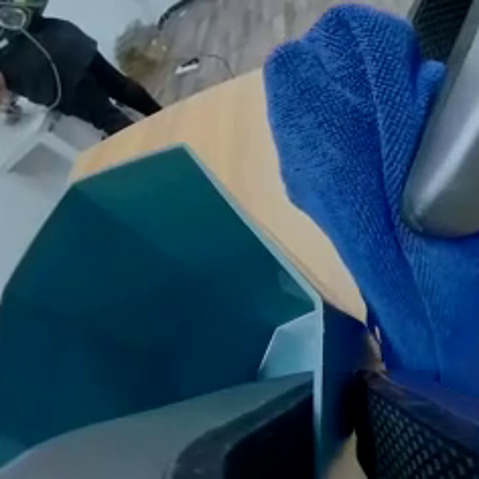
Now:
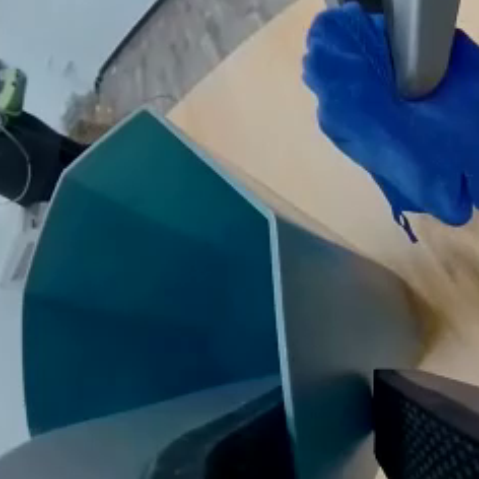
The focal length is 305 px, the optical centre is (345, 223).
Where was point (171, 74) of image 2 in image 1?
[234, 39]
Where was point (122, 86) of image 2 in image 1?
[185, 31]
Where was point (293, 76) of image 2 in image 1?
hidden
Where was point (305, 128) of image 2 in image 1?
hidden
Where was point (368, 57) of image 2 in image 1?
moved
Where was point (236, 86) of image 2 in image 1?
hidden
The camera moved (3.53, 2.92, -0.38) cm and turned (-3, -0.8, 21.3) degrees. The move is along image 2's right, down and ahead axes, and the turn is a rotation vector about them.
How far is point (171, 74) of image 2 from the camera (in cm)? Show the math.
In image 1: (234, 39)
Lens distortion: too large to triangulate
Depth by eye ≈ 222.4 cm
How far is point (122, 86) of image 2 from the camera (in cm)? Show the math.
In image 1: (185, 31)
Lens distortion: too large to triangulate
Depth by eye ≈ 264.2 cm
